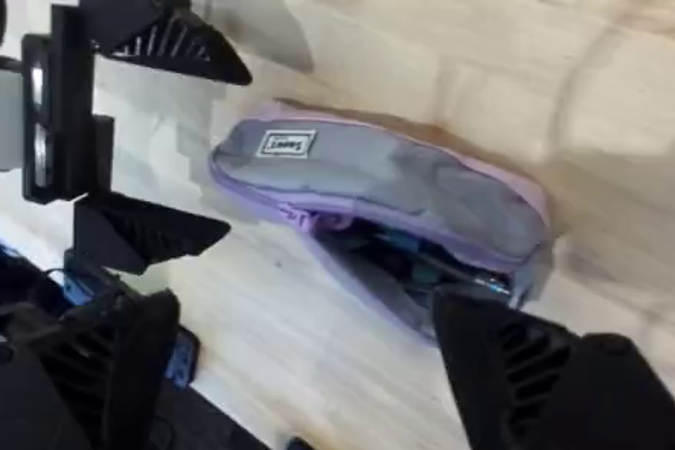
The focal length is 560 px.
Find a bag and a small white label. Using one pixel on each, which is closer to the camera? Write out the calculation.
Bag: at (422, 221), depth ≈ 27.9 cm
Small white label: at (287, 144), depth ≈ 35.4 cm
Compare the depths: 27.9 < 35.4
Closer to the camera: bag
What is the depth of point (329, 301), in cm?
45.0
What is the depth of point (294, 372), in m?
0.50
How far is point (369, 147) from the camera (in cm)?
32.2
